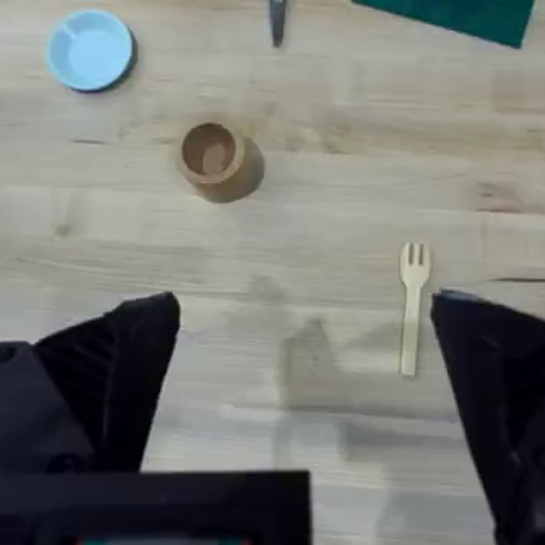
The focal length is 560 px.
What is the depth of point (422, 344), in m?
0.472
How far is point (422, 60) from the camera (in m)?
0.508
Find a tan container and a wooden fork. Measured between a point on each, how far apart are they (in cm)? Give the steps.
Tan container: at (212, 158), depth ≈ 47.3 cm
Wooden fork: at (412, 309), depth ≈ 47.3 cm
Offset in the image plane ≈ 21.2 cm
Depth offset = 47.3 − 47.3 = 0.0 cm
Total distance = √(offset in the image plane² + depth offset²) = √(21.2² + 0.0²) = 21.2 cm
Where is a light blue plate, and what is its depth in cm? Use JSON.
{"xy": [90, 49], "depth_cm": 52.1}
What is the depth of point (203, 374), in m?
0.476
